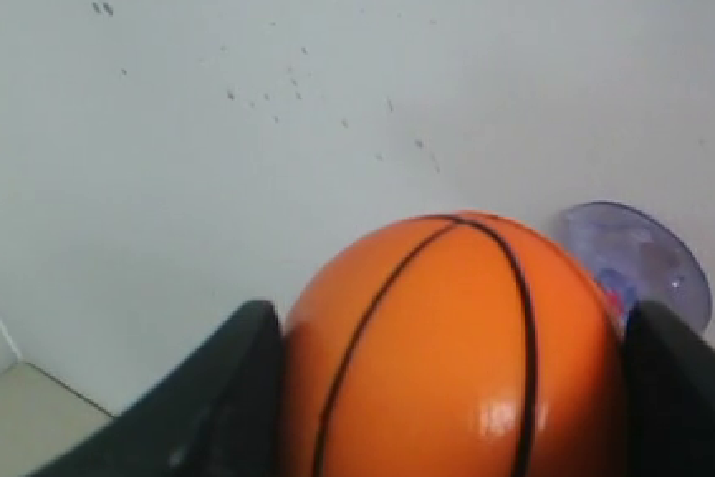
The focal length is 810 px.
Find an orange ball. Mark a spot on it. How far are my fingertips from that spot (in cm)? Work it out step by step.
Where the fingertips would meet: pixel (452, 360), depth ≈ 12.0 cm
Orange ball: pixel (452, 418), depth ≈ 9.1 cm
Forward = object depth - fingertip depth = 9.1 - 12.0 = -2.9 cm
Right of the fingertips ≈ 0.0 cm
Down from the fingertips ≈ -0.1 cm
Distance = √(forward² + right² + down²) = √((-2.9)² + 0.0² + (-0.1)²) = 2.9 cm
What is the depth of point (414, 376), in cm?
9.4
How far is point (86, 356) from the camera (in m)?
0.611
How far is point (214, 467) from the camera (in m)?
0.086
